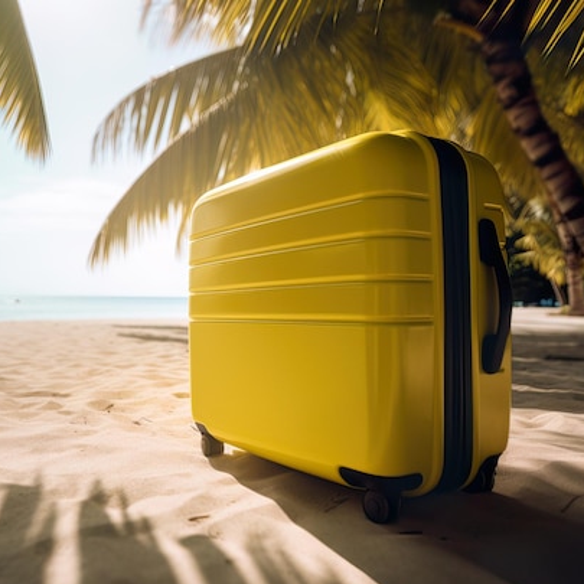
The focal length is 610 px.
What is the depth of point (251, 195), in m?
0.81
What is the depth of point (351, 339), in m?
0.67
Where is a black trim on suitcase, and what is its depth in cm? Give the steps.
Location: (457, 317)
Opposite edges: (452, 144), (457, 488)
Size in pixels = sqrt((457 - 452)^2 + (488 - 144)^2) = 344 px
True size: about 38.3 cm
Depth = focal length * true size / size in pixels = 610 * 38.3 / 344 = 67.9 cm
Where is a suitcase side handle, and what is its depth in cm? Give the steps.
Location: (505, 297)
Opposite edges: (490, 219), (496, 372)
Size in pixels = sqrt((496 - 490)^2 + (372 - 219)^2) = 153 px
True size: about 17.5 cm
Depth = focal length * true size / size in pixels = 610 * 17.5 / 153 = 69.8 cm
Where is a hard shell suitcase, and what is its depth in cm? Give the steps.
Location: (356, 316)
Opposite edges: (328, 146), (391, 518)
Size in pixels = sqrt((391 - 328)^2 + (518 - 146)^2) = 377 px
True size: about 42.9 cm
Depth = focal length * true size / size in pixels = 610 * 42.9 / 377 = 69.4 cm
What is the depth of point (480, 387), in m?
0.69
